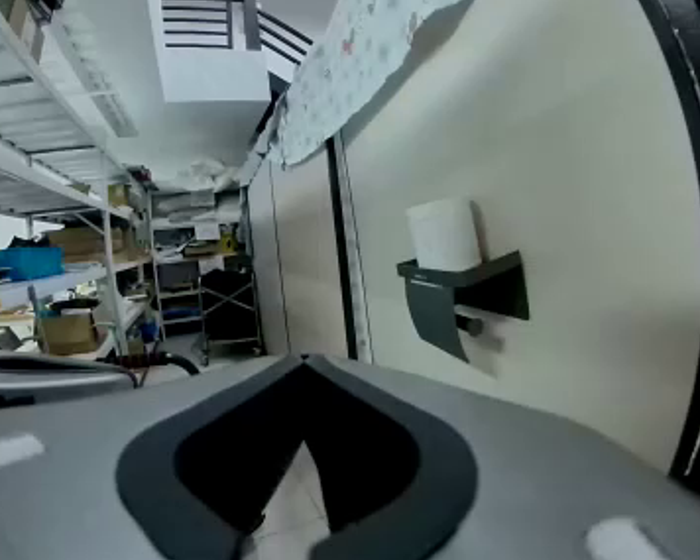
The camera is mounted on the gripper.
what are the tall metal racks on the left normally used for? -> storing boxes and supplies
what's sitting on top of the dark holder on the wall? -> a white paper roll
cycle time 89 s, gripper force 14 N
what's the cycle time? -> The cycle time is 89 s.
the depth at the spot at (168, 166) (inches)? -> Around 115.4 inches.
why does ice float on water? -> Ice is less dense than liquid water, so it floats.
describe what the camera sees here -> A storage or workshop area with cluttered shelves on the left, a pale panel wall with a dark holder mounted on the right, and a grey and black gripper part in the foreground.
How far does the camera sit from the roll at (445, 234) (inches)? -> Around 16.4 inches.
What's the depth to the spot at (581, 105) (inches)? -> Around 9.5 inches.
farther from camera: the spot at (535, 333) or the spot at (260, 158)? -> The spot at (260, 158).
